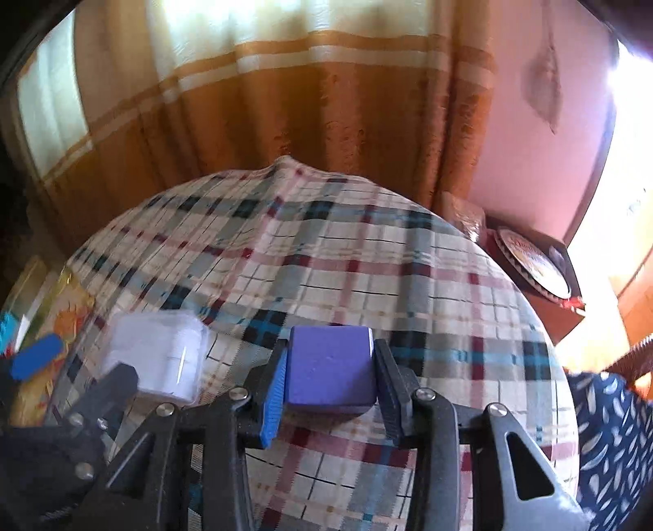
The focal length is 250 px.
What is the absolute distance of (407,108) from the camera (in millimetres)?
360

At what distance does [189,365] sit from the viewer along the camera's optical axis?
114mm

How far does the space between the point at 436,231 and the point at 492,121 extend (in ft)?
1.647

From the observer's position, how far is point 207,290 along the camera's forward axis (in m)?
0.167

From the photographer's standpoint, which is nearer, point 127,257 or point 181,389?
point 181,389

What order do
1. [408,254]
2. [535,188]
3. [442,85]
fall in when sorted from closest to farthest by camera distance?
[408,254] → [442,85] → [535,188]

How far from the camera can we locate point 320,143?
43.7 centimetres

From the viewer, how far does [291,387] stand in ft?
0.322

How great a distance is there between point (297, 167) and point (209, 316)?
16.8 centimetres

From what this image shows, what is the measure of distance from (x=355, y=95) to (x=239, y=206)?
0.353m

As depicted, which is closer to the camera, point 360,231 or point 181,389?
point 181,389

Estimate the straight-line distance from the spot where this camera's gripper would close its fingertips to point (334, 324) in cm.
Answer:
1.7

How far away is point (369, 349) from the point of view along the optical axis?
10.8cm

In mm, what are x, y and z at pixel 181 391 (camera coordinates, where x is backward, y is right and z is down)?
(-106, -77, 58)

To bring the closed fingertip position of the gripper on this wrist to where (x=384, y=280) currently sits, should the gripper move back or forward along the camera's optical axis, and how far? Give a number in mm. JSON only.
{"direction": "forward", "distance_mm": 24}

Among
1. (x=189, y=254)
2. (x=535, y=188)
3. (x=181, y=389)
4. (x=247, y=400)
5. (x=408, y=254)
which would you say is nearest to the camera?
(x=247, y=400)

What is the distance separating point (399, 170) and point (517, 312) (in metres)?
0.420

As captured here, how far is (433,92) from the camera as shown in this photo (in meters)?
0.298

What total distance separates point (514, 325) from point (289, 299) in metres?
0.141

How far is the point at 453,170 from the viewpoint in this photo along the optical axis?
38.8 centimetres

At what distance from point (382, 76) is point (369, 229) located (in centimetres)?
38.5

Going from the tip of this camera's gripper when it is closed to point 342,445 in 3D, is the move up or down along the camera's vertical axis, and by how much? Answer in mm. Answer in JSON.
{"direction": "down", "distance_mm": 39}

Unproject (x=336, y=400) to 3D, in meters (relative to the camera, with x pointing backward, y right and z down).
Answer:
(-0.094, 0.003, 0.049)

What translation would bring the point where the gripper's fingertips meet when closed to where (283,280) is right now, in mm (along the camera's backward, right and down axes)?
(-37, -31, -37)

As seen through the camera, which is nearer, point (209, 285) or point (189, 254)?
point (209, 285)

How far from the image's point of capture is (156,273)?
7.29 inches

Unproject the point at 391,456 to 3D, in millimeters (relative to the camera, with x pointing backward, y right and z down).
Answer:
(-91, 28, 79)
